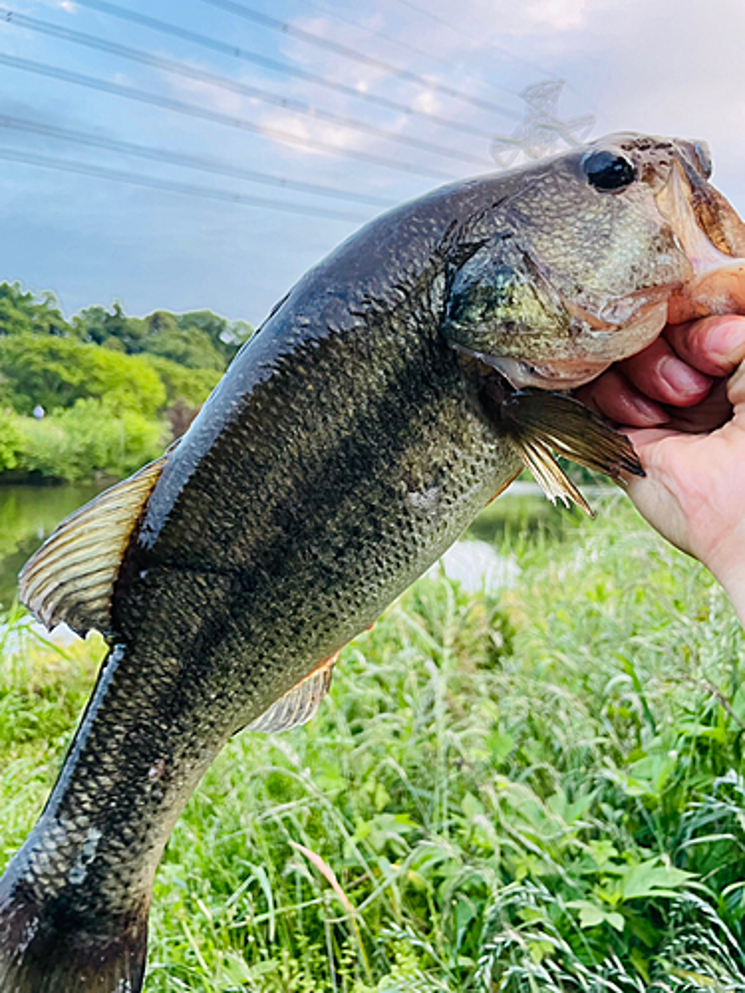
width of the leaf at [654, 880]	2.9 centimetres
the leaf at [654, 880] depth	96.8 centimetres
